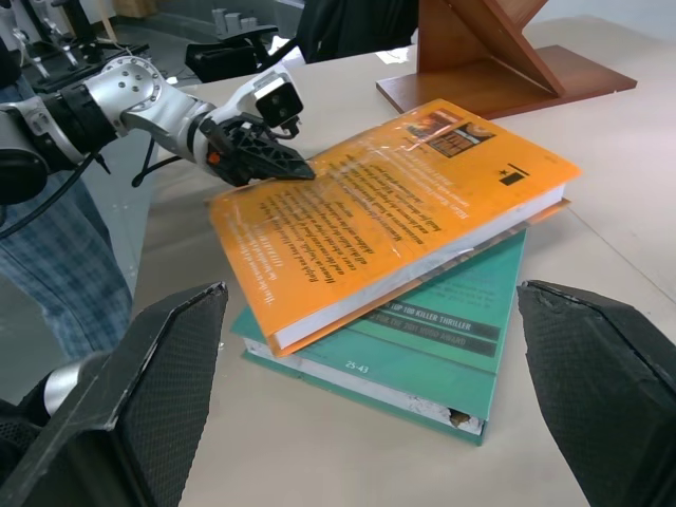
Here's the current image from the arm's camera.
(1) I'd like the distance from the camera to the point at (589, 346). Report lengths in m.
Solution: That's 0.072 m.
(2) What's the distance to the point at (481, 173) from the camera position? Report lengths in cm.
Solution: Around 31.4 cm.
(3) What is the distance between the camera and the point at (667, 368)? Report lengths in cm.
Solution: Roughly 6.1 cm from the viewpoint.
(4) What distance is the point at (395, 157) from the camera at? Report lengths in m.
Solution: Maybe 0.352 m.
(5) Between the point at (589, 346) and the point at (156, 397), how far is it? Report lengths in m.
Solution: Close to 0.073 m.
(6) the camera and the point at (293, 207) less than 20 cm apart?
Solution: Nope.
